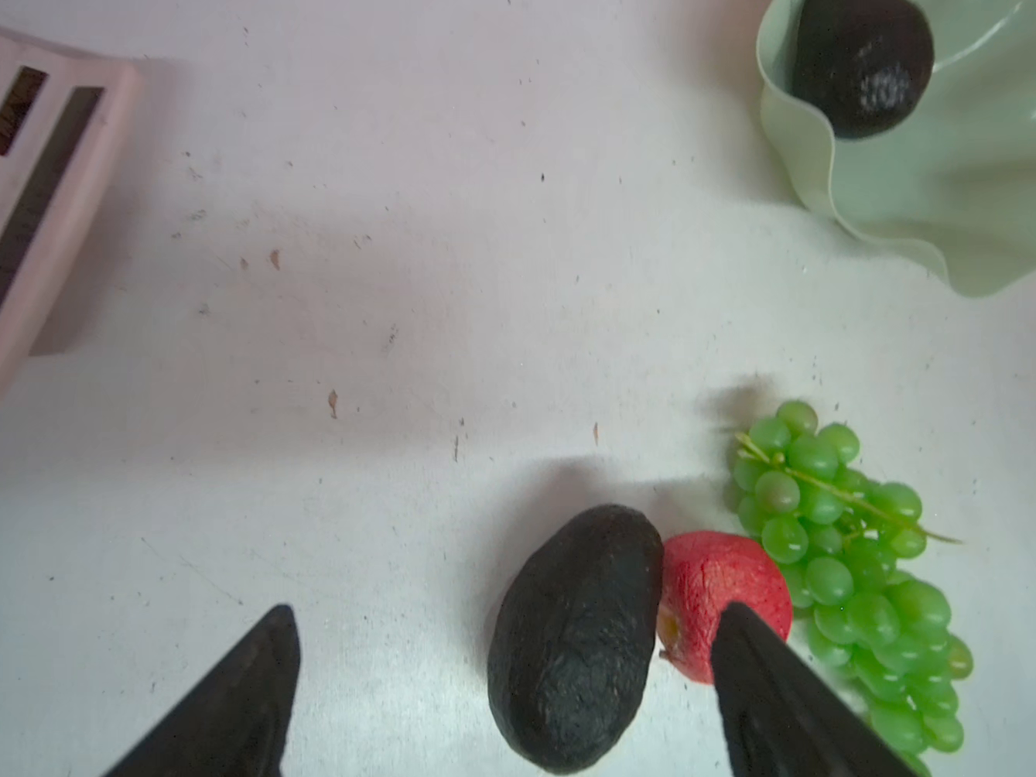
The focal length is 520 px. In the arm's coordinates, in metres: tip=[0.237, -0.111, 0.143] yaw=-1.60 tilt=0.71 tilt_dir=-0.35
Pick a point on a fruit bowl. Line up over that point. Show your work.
Fruit bowl: at (975, 188)
Going straight down, the gripper lands at: (414, 538)
Error right in the picture: about 0.334 m
Error up in the picture: about 0.182 m
Picture right, in the arm's axes = (cos(yaw), sin(yaw)) = (cos(-1.60), sin(-1.60)) = (-0.029, -1.000)
Picture up, in the arm's axes = (-sin(yaw), cos(yaw)) = (1.000, -0.029)
Move = error right * picture right + error up * picture up = 0.334 * (-0.029, -1.000) + 0.182 * (1.000, -0.029) = (0.172, -0.339) m
Goal = tip + move = (0.237, -0.111) + (0.172, -0.339) = (0.409, -0.450) m
Length of the move = sqrt(0.172^2 + (-0.339)^2) = 0.380 m
Lined up before moving (within 0.02 m)? 0.380 >= 0.02, so no
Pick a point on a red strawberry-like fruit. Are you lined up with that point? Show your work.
Red strawberry-like fruit: at (717, 566)
Going straight down, the gripper lands at: (414, 538)
Error right in the picture: about 0.119 m
Error up in the picture: about -0.010 m
Picture right, in the arm's axes = (cos(yaw), sin(yaw)) = (cos(-1.60), sin(-1.60)) = (-0.029, -1.000)
Picture up, in the arm's axes = (-sin(yaw), cos(yaw)) = (1.000, -0.029)
Move = error right * picture right + error up * picture up = 0.119 * (-0.029, -1.000) + (-0.010) * (1.000, -0.029) = (-0.013, -0.119) m
Goal = tip + move = (0.237, -0.111) + (-0.013, -0.119) = (0.224, -0.230) m
Length of the move = sqrt((-0.013)^2 + (-0.119)^2) = 0.120 m
Lined up (within 0.02 m)? 0.120 >= 0.02, so no
